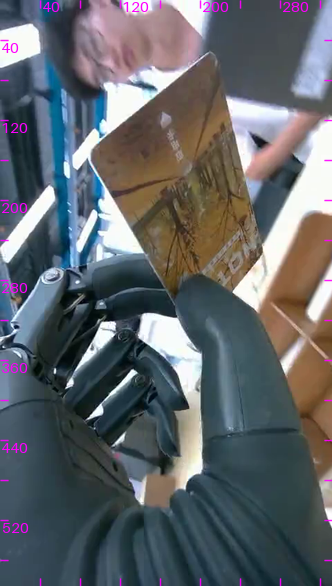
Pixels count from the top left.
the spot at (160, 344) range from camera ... 90.5 centimetres.
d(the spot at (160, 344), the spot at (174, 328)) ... 9.9 centimetres.
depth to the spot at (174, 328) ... 83.6 centimetres.
